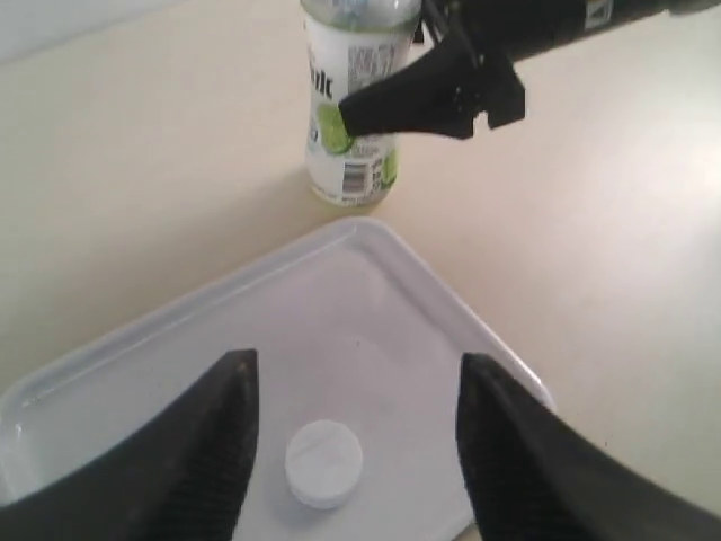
[INFO] closest to claw, the bottle cap at (323, 462) or the white tray at (372, 293): the bottle cap
